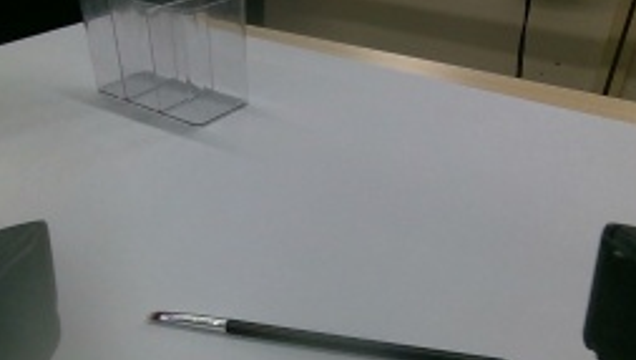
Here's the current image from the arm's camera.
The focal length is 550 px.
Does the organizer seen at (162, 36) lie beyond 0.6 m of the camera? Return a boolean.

false

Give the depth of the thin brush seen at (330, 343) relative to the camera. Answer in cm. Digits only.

22.6

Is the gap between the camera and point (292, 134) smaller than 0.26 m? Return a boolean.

false

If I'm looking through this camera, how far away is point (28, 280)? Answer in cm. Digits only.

7.5

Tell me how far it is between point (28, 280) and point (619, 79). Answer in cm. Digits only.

158.3

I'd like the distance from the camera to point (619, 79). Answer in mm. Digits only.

1426

